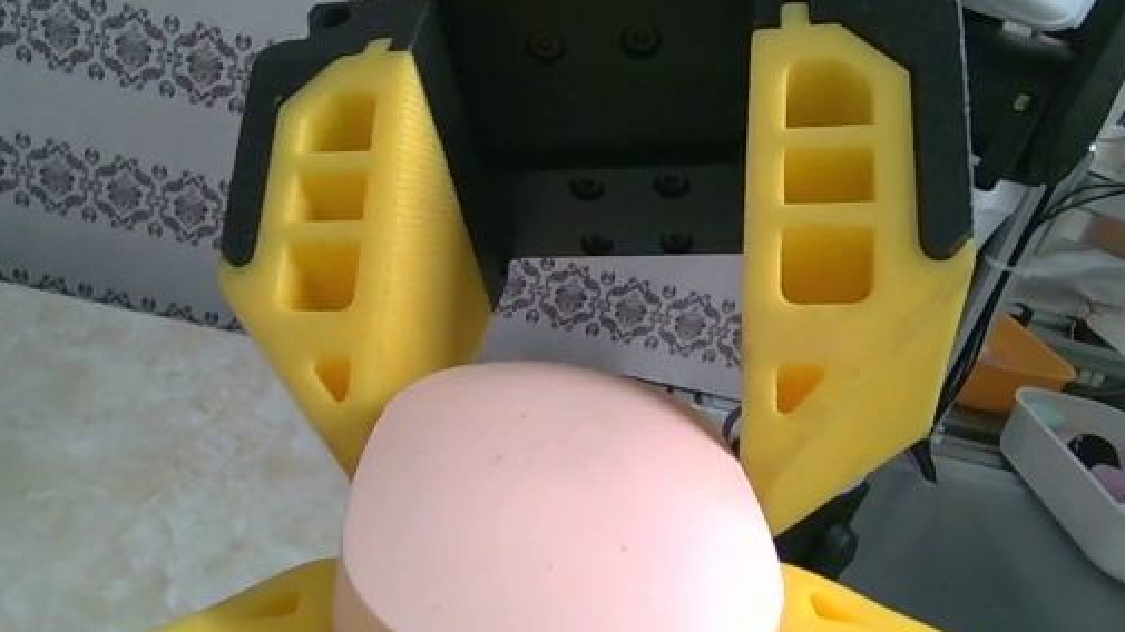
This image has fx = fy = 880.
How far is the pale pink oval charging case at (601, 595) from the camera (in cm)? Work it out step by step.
Physical size ≈ 3.9 cm
Edge pixels: (337, 595), (780, 595)
Size in the image = 780 − 337 = 443 px
Depth = focal length × physical size ÷ size in the image = 880 × 3.9 ÷ 443 = 7.7 cm
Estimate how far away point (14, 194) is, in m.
0.785
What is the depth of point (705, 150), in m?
0.159
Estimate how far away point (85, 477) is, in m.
0.565
